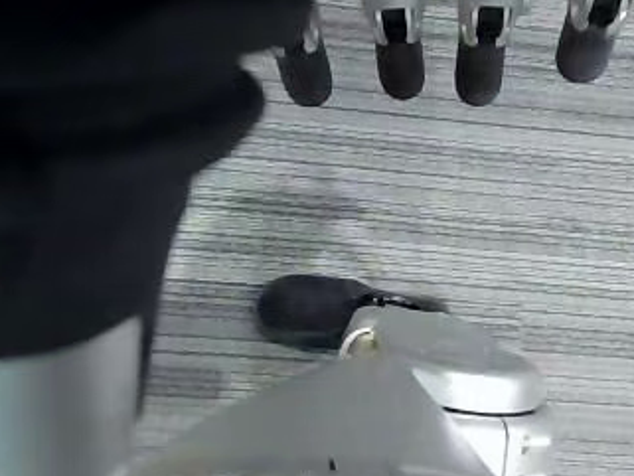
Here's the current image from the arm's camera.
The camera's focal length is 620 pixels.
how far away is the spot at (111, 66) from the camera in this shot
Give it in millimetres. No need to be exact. about 50 mm
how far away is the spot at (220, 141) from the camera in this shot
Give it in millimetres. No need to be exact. about 68 mm
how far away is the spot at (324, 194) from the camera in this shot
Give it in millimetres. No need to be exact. about 633 mm
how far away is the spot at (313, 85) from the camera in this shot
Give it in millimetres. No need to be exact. about 194 mm
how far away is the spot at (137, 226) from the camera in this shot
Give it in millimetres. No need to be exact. about 63 mm
